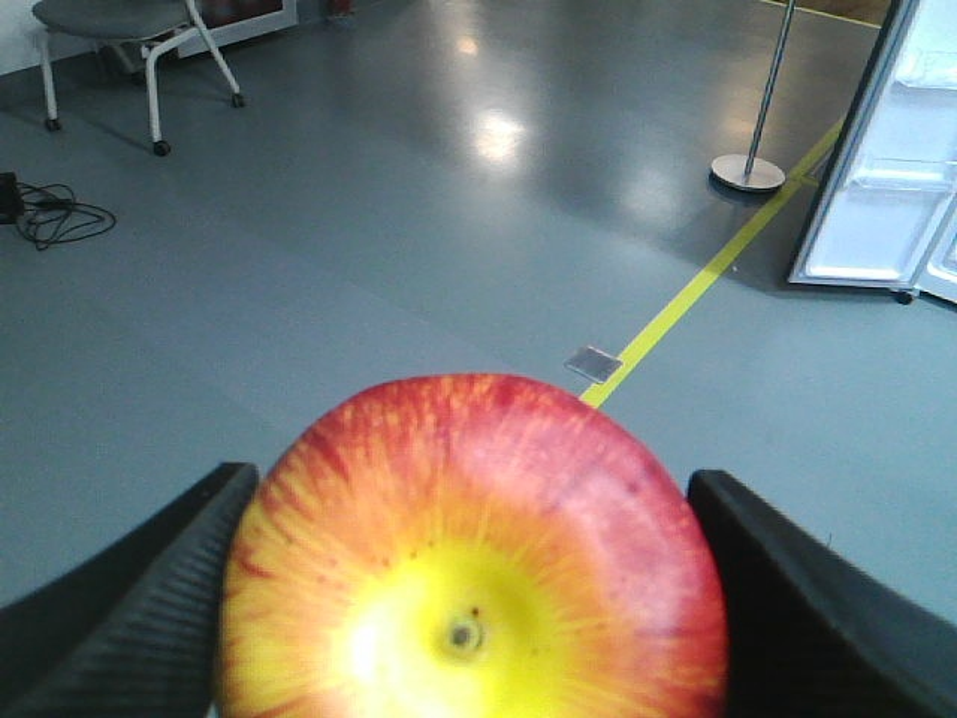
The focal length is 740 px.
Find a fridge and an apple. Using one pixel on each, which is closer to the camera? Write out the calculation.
Fridge: pixel (882, 220), depth ≈ 204.7 cm
Apple: pixel (467, 546), depth ≈ 9.4 cm
Comparison: 9.4 < 204.7
Closer to the camera: apple
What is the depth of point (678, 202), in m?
2.650
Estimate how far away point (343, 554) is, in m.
0.093
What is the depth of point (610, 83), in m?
3.554
